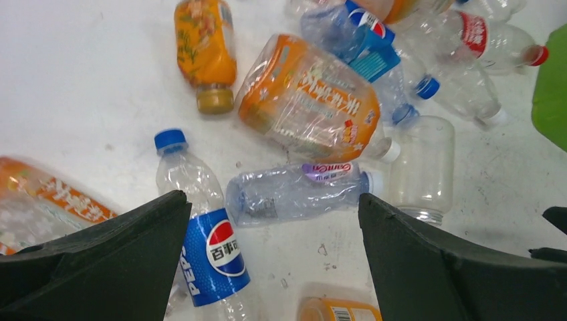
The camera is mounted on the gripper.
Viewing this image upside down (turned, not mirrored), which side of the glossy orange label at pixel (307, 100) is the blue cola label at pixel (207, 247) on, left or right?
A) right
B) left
A
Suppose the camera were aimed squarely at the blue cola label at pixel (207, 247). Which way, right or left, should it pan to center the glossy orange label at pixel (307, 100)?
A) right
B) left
A
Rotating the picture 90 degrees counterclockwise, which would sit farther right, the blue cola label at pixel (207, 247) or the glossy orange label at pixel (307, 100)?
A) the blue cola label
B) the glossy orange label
A
